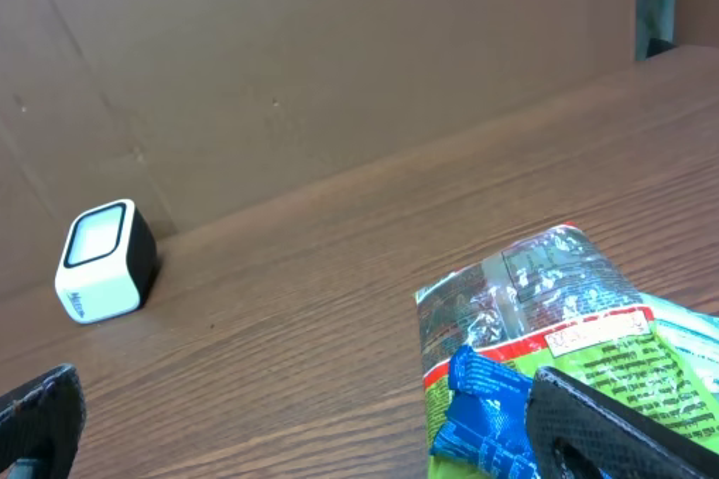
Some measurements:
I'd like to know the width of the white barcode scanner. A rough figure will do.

Looks like 12cm.

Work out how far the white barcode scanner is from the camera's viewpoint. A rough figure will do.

Its depth is about 49cm.

